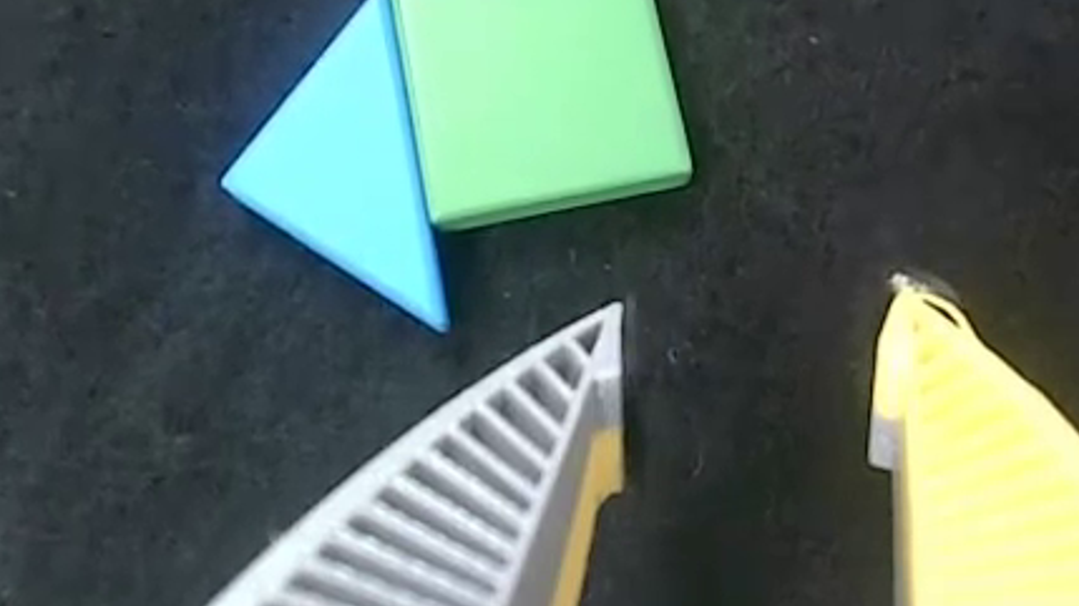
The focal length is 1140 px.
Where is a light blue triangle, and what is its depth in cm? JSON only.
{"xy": [340, 177], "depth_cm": 14.8}
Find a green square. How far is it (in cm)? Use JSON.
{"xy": [539, 79], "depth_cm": 15.3}
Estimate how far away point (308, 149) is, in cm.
14.8
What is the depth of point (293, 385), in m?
0.15
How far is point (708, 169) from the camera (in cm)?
16.2
